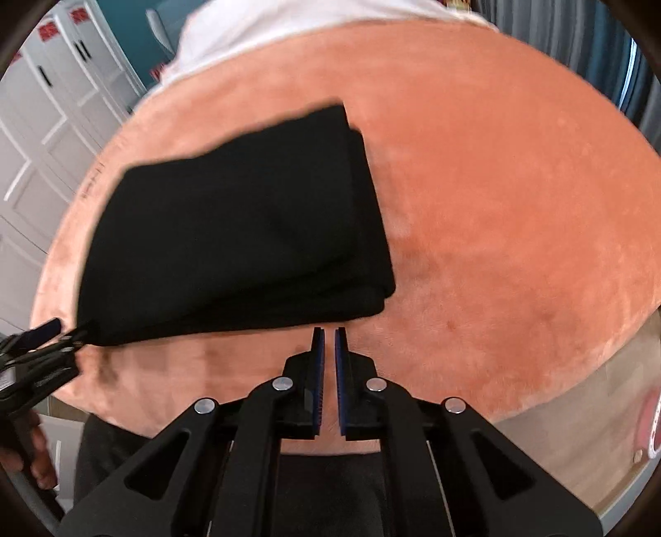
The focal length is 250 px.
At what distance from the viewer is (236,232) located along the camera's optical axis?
0.482 ft

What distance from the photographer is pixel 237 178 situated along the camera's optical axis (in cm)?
17.0

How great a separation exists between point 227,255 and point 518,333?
186 mm

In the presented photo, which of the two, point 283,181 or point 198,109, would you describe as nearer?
point 283,181

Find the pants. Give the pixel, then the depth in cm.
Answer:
[247,239], 14.3 cm

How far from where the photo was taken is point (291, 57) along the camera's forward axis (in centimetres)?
47.8

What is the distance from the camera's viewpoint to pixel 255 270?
0.441 ft

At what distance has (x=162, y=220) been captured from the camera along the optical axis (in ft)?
0.567

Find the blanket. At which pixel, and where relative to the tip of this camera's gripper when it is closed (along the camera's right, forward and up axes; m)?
[516, 206], offset (0.155, 0.034, 0.088)

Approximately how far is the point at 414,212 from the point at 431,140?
102 mm

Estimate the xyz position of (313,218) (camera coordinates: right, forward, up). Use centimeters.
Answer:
(-0.8, 13.7, 2.7)

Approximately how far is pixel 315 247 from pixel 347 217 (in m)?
0.024

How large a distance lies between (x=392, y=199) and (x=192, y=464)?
0.199 meters

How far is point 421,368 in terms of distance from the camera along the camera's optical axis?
130 millimetres

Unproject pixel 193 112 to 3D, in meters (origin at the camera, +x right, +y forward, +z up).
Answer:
(-0.292, 0.422, 0.341)

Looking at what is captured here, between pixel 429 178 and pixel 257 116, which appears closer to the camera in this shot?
pixel 429 178

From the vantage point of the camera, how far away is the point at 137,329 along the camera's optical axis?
0.148 m

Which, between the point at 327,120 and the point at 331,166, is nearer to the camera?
the point at 331,166

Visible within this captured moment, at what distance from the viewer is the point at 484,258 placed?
0.151 metres
